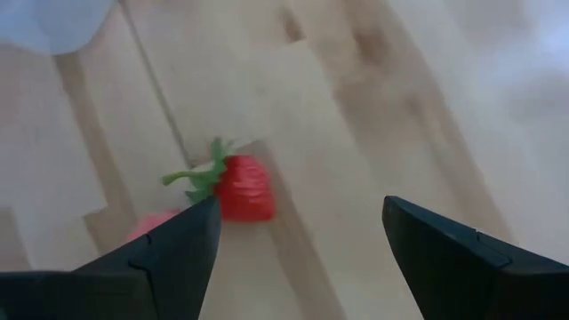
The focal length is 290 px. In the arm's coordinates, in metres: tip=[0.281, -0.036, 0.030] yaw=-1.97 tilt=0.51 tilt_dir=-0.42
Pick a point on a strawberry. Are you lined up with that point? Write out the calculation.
Strawberry: at (236, 181)
Going straight down, the gripper lands at: (302, 207)
Offset right in the picture ≈ -0.033 m
Offset up in the picture ≈ 0.012 m
Picture right, in the arm's axes = (cos(yaw), sin(yaw)) = (cos(-1.97), sin(-1.97)) = (-0.389, -0.921)
Picture up, in the arm's axes = (-sin(yaw), cos(yaw)) = (0.921, -0.389)
Move = offset right × picture right + offset up × picture up = -0.033 × (-0.389, -0.921) + 0.012 × (0.921, -0.389) = (0.024, 0.026) m
Target = tip + move = (0.281, -0.036) + (0.024, 0.026) = (0.305, -0.010) m
Length of the move = √(0.024² + 0.026²) = 0.035 m
Lined up (within 0.02 m)? 0.035 ≥ 0.02, so no
